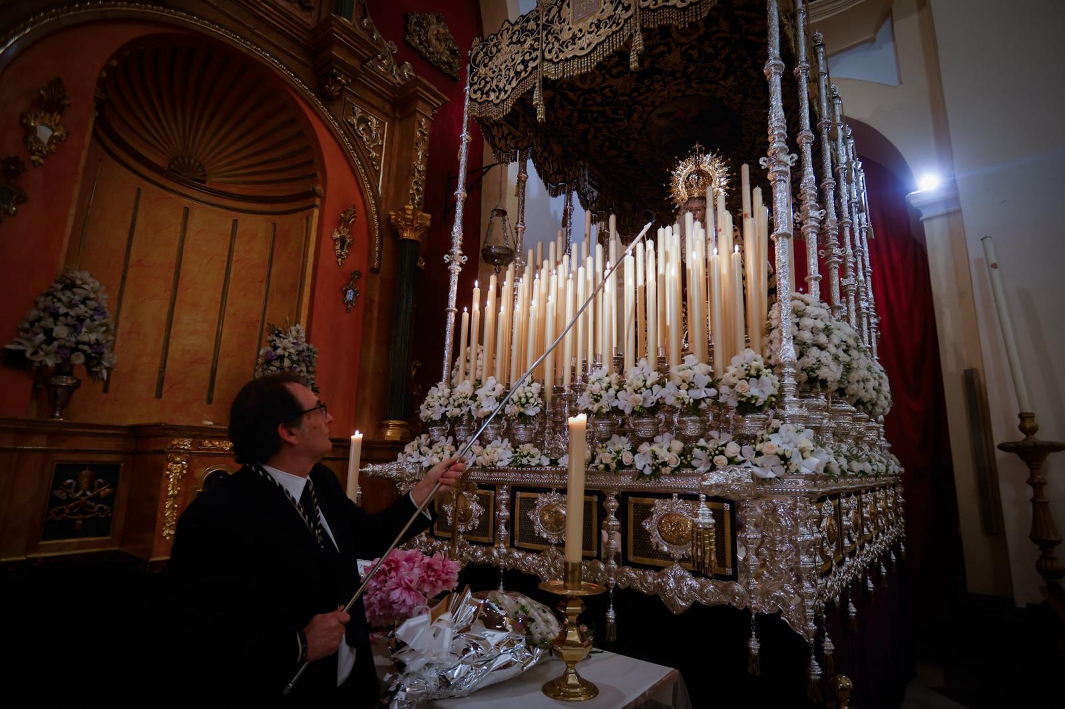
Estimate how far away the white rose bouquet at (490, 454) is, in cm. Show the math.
Opposite edges: (473, 453), (512, 453)
True size ≈ 21.2 cm
Apparent size = 512 − 473 = 39 px
Focal length ≈ 520 px
Distance = focal length × true size ÷ apparent size = 520 × 21.2 ÷ 39 = 282.7 cm
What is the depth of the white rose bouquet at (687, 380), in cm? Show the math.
Opposite edges: (691, 354), (691, 412)
True size ≈ 24.8 cm
Apparent size = 412 − 354 = 58 px
Distance = focal length × true size ÷ apparent size = 520 × 24.8 ÷ 58 = 222.3 cm
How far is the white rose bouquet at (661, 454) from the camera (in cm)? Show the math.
Opposite edges: (633, 458), (682, 458)
True size ≈ 20.1 cm
Apparent size = 682 − 633 = 49 px
Distance = focal length × true size ÷ apparent size = 520 × 20.1 ÷ 49 = 213.3 cm
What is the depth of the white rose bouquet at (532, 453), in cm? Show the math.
Opposite edges: (511, 459), (550, 458)
True size ≈ 20.7 cm
Apparent size = √((550 − 511)² + (459 − 458)²) = 39 px
Distance = focal length × true size ÷ apparent size = 520 × 20.7 ÷ 39 = 276.0 cm
